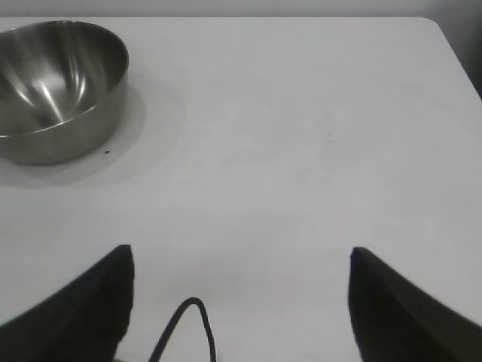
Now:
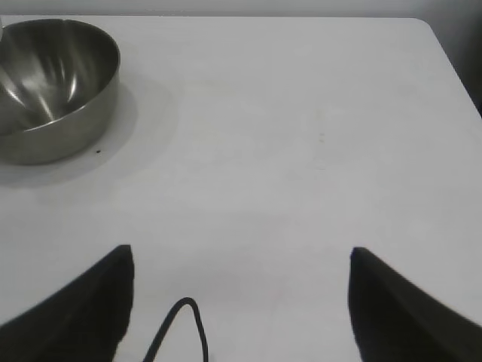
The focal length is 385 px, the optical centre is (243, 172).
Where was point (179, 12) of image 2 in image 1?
[187, 14]
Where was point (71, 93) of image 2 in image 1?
[80, 94]
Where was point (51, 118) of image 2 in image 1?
[61, 119]
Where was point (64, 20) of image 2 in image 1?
[73, 22]
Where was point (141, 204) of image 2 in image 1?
[149, 204]
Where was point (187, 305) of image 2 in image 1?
[194, 304]
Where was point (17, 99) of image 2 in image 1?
[27, 101]
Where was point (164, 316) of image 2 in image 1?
[171, 315]
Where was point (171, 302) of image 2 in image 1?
[177, 302]
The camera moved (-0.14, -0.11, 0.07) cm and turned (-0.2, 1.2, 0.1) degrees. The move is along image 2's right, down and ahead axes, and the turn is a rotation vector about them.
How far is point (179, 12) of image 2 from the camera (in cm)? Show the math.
Match in image 1: (187, 14)
Lens distortion: small
With the camera's turn undone = (187, 14) rotated by (0.2, -1.2, -0.1) degrees = (178, 12)
Parallax in x = 178 − 179 = -1 px, too small to triangulate
Depth ≈ 65.9 cm
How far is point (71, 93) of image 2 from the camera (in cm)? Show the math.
Match in image 1: (80, 94)
Lens distortion: small
With the camera's turn undone = (80, 94) rotated by (0.2, -1.2, -0.1) degrees = (70, 92)
Parallax in x = 70 − 71 = -1 px, too small to triangulate
Depth ≈ 48.5 cm
